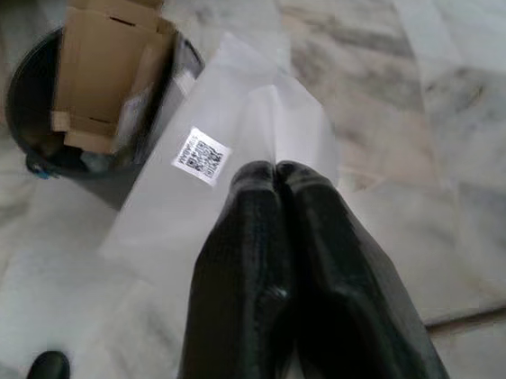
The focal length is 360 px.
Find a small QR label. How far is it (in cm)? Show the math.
Location: (203, 156)
Opposite edges: (183, 146), (222, 166)
Size in pixels = sqrt((222 - 183)^2 + (166 - 146)^2) = 44 px
Physical size: about 1.6 cm
Distance from the camera = focal length * physical size / size in pixels = 360 * 1.6 / 44 = 13.1 cm
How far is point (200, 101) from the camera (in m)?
0.131
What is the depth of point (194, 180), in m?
0.126
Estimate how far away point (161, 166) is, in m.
0.127
